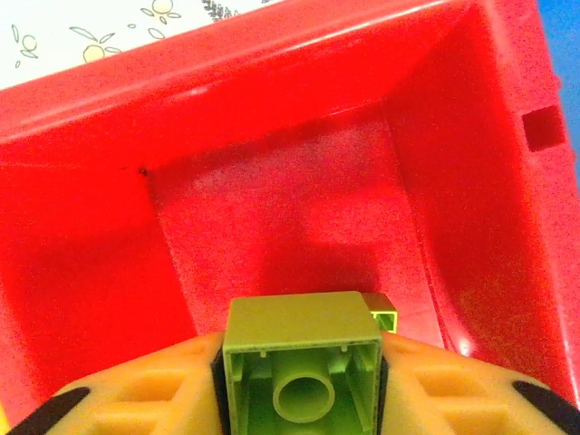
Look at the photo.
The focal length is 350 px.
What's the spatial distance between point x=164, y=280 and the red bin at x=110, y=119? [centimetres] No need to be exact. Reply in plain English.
About 8 cm.
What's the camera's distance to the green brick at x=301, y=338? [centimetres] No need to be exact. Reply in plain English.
7 cm or so.
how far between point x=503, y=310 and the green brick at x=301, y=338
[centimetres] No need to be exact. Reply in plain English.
The distance is about 5 cm.
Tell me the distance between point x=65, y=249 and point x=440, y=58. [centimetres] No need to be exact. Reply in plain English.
I get 10 cm.
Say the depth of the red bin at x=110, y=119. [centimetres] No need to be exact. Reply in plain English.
Close to 7 cm.
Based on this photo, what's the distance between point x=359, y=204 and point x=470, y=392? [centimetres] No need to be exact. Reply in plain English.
Estimated: 8 cm.
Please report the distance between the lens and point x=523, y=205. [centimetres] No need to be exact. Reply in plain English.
I'd say 7 cm.
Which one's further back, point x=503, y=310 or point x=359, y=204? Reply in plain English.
It's point x=359, y=204.
